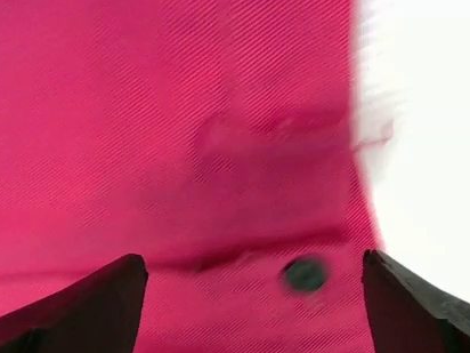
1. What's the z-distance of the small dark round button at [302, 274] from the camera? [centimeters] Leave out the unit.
20.6
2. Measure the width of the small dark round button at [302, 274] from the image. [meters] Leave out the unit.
0.021
